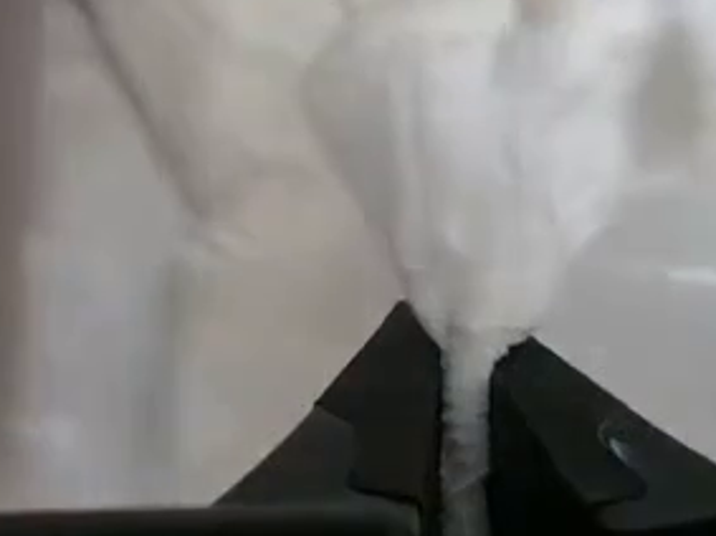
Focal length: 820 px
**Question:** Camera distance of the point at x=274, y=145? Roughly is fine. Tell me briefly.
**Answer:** 44 cm or so.

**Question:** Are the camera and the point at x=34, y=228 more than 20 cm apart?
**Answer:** yep

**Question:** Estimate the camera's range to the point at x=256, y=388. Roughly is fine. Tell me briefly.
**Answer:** About 43 cm.

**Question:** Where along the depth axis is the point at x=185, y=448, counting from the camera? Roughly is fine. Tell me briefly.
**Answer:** 42 cm, roughly.

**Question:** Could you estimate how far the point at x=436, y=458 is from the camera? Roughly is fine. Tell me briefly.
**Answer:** 7 cm or so.

